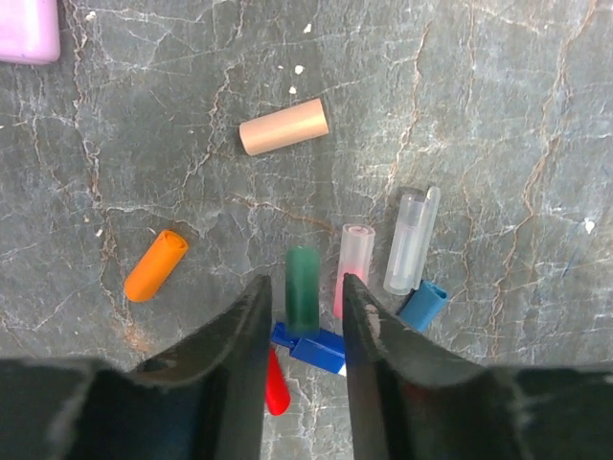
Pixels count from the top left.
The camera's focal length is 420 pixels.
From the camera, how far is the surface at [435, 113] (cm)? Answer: 15.1 centimeters
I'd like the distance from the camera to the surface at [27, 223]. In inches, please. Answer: 6.6 inches
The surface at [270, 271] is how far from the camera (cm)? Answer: 17.4 centimeters
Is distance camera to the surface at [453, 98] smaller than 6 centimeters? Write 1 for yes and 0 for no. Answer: 0
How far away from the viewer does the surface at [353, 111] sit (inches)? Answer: 5.9 inches
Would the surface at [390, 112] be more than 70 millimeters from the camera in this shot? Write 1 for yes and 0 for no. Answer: 1
